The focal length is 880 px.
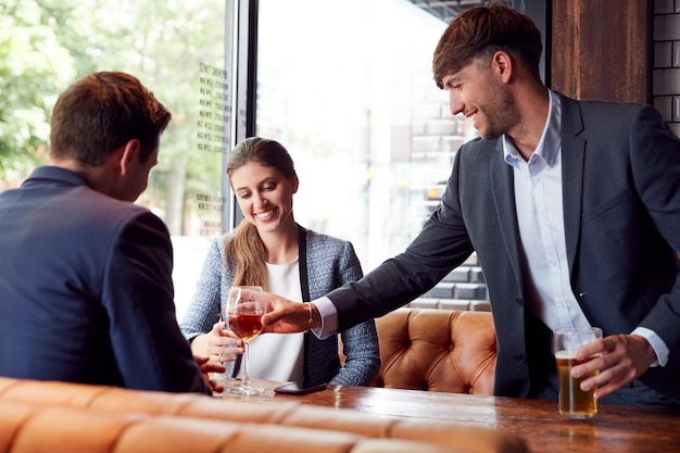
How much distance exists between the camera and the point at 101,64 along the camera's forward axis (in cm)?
340

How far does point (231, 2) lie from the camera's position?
13.6 feet

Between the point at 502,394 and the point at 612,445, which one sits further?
the point at 502,394

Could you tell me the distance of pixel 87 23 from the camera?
3328 mm

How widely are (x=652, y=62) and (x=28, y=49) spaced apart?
257 centimetres

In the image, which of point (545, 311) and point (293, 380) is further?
point (293, 380)

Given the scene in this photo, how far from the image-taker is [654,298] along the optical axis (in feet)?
7.14

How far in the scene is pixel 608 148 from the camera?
222cm

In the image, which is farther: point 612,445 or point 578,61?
point 578,61

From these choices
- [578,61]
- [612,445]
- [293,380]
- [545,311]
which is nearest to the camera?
[612,445]

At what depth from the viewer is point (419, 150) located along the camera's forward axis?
4.20 metres

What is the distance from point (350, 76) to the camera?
4.34m

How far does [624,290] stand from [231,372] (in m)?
1.27

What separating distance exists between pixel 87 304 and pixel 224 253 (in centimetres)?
153

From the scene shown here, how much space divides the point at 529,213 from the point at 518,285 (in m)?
0.20

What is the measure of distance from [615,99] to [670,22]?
17.5 inches

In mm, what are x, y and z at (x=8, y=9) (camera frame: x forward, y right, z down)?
(2986, -1132, -741)

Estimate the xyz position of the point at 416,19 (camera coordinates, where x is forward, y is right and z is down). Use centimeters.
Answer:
(421, 37, -100)

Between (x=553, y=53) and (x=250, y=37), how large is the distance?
1419mm

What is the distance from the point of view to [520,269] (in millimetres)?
2279

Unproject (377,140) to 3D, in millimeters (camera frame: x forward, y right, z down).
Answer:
(4277, 183, -419)

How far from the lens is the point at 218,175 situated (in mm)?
4070

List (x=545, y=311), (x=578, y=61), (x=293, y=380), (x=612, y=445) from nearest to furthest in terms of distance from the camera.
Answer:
(x=612, y=445) < (x=545, y=311) < (x=293, y=380) < (x=578, y=61)
